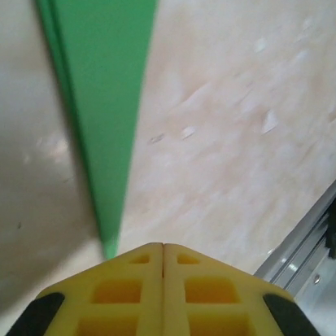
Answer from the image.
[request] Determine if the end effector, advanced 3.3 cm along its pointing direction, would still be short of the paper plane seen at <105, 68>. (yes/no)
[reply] no
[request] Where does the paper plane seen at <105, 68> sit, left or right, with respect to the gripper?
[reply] left
